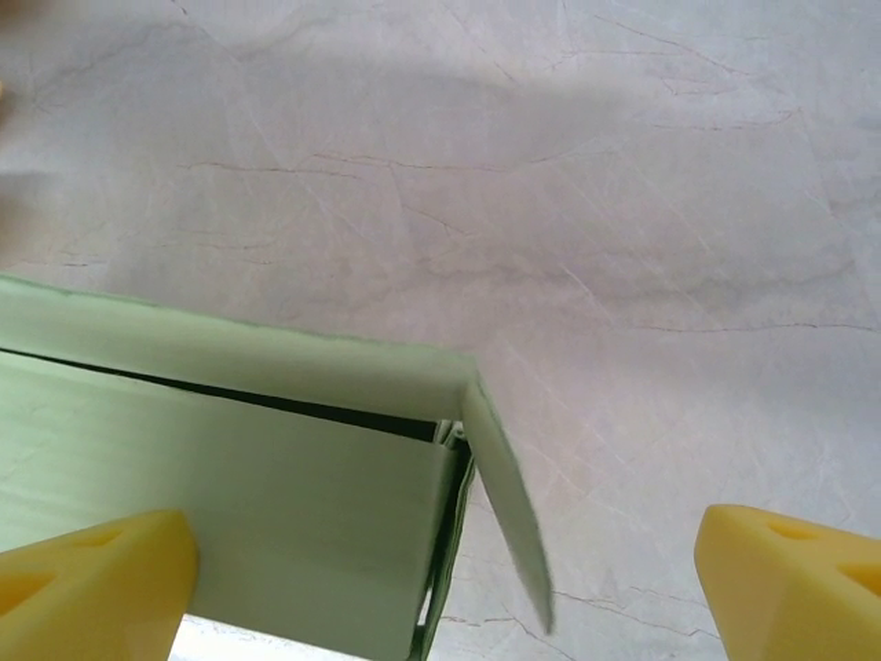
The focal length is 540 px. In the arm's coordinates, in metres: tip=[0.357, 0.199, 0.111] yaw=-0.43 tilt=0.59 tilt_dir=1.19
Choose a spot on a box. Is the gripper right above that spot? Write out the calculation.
Box: at (317, 457)
Going straight down, the gripper lands at: (442, 536)
Gap right in the picture ≈ -0.021 m
Gap up in the picture ≈ 0.013 m
Picture right, in the arm's axes = (cos(yaw), sin(yaw)) = (cos(-0.43), sin(-0.43)) = (0.909, -0.417)
Picture up, in the arm's axes = (-sin(yaw), cos(yaw)) = (0.417, 0.909)
Move = gap right × picture right + gap up × picture up = -0.021 × (0.909, -0.417) + 0.013 × (0.417, 0.909) = (-0.014, 0.021) m
New position = tip + move = (0.357, 0.199) + (-0.014, 0.021) = (0.343, 0.220) m
Distance to move = √((-0.014)² + 0.021²) = 0.025 m
Lined up (within 0.02 m)? 0.025 ≥ 0.02, so no
